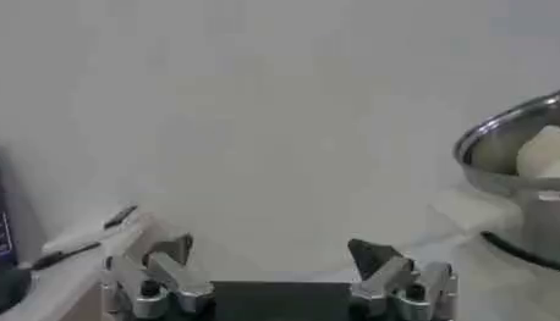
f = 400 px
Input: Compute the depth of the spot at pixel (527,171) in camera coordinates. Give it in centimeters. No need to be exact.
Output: about 45 cm
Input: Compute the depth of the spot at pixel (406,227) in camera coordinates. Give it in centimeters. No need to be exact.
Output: about 72 cm
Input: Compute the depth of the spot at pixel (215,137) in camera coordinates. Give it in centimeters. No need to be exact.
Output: about 71 cm
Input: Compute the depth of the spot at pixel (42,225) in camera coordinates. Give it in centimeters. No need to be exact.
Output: about 78 cm
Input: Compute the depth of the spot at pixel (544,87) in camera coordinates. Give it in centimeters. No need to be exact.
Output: about 64 cm
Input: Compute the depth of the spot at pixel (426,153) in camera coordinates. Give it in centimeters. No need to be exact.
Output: about 69 cm
